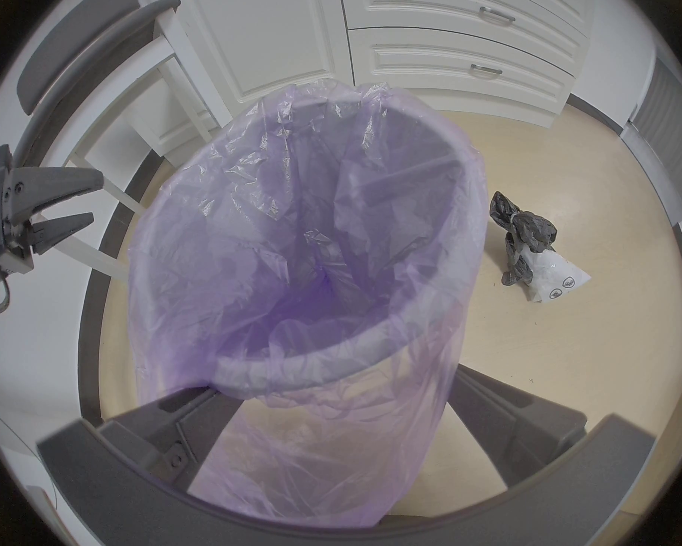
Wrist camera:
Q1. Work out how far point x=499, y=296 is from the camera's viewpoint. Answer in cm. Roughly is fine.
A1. 28cm

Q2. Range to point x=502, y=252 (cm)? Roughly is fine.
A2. 30cm

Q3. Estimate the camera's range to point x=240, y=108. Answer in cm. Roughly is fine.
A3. 44cm

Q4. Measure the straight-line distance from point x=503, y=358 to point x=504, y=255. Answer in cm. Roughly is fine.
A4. 19cm

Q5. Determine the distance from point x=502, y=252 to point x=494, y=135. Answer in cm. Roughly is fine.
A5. 43cm

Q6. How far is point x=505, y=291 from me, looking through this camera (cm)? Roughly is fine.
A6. 28cm

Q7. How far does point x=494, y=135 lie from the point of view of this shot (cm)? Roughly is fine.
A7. 41cm

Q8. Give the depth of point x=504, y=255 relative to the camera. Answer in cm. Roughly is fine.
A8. 30cm

